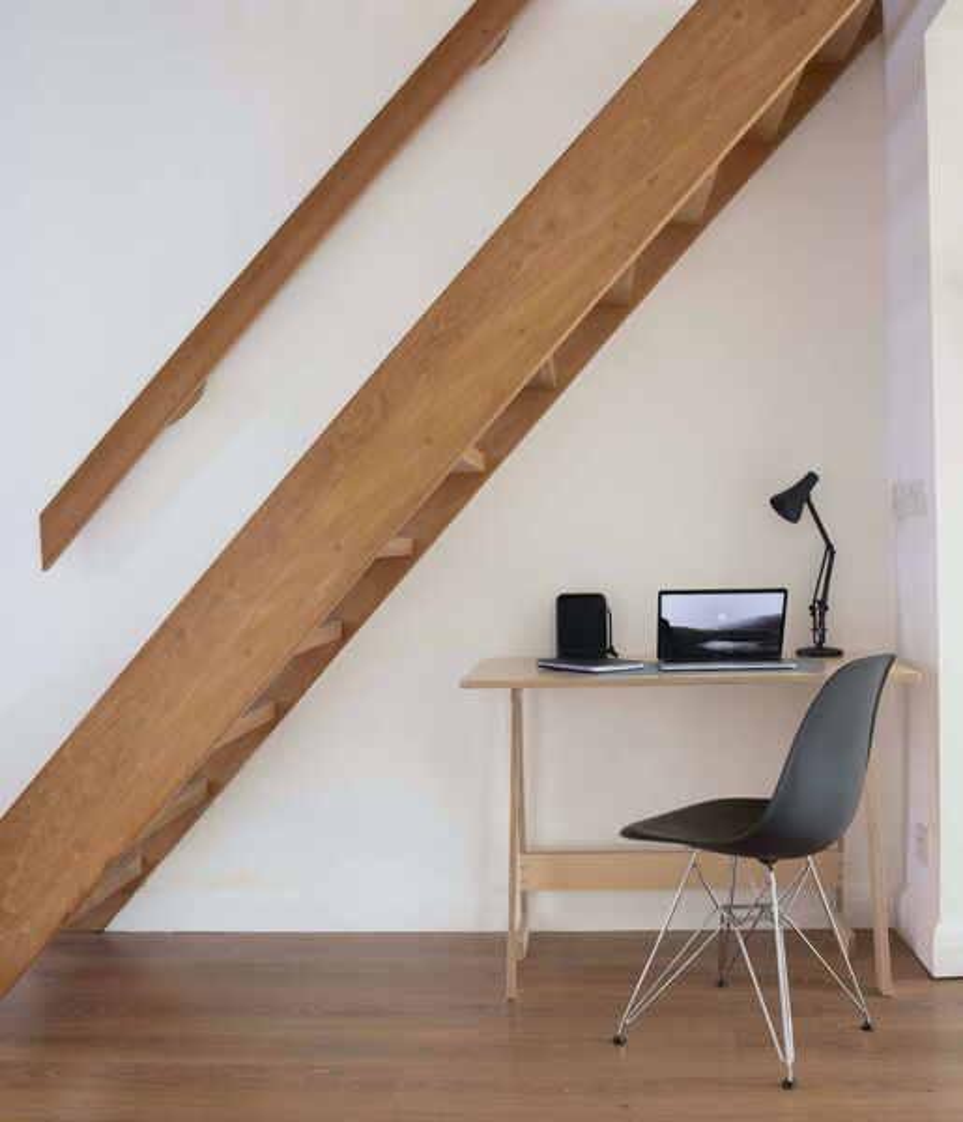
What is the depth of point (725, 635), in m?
3.59
